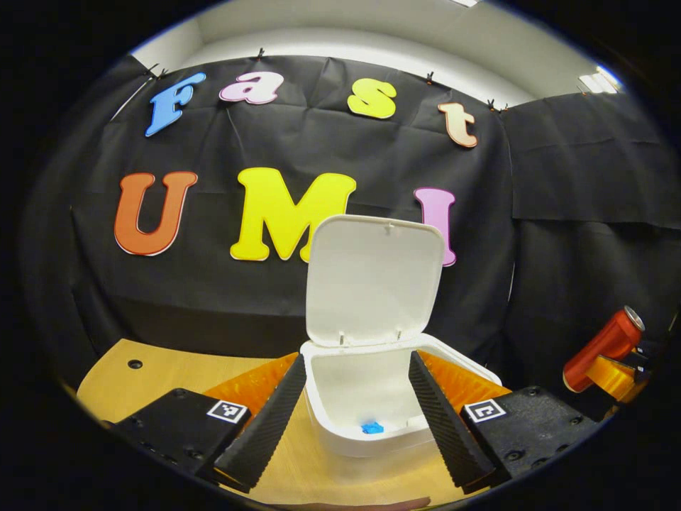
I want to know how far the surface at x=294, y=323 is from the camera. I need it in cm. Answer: roughly 63.9 centimetres
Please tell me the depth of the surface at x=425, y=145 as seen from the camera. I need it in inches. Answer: roughly 28.5 inches
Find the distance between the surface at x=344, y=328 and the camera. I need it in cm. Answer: roughly 27.7 centimetres
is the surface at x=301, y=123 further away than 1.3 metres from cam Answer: no
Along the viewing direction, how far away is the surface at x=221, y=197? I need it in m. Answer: roughly 0.577 metres
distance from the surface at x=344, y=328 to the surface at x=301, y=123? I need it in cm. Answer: roughly 70.8 centimetres
